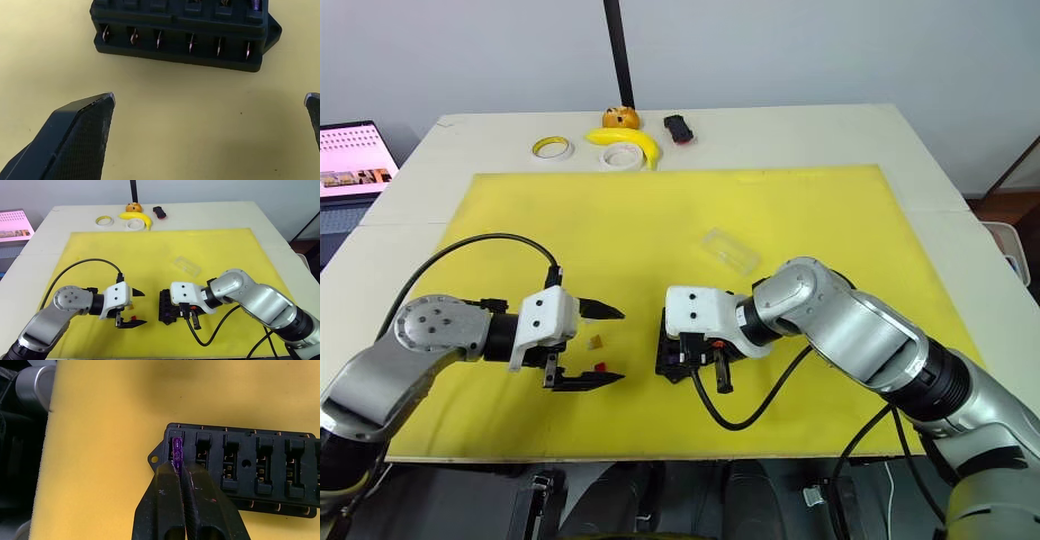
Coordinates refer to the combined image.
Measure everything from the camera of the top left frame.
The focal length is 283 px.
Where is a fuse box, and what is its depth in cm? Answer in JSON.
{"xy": [182, 16], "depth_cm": 13.5}
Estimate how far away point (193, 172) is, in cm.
12.6
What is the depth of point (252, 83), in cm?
14.5
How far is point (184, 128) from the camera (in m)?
0.135
